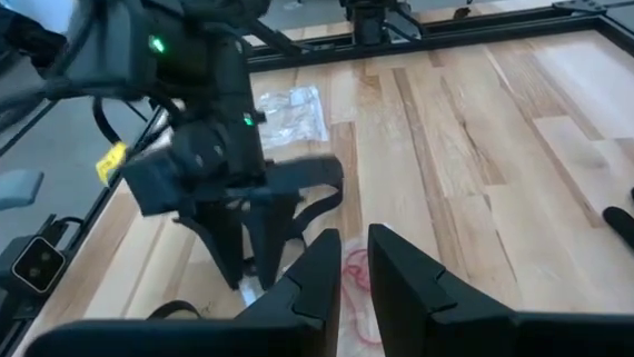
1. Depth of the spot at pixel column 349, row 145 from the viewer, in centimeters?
That's 46.6 centimeters.
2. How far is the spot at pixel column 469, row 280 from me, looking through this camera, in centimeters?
It's about 30.5 centimeters away.
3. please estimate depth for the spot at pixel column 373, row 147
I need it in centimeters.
Its depth is about 45.7 centimeters.
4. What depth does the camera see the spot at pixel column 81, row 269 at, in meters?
0.382 meters, roughly.
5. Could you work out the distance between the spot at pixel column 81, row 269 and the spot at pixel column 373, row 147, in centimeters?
Around 35.6 centimeters, point to point.
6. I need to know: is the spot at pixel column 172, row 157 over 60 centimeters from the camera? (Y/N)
N.
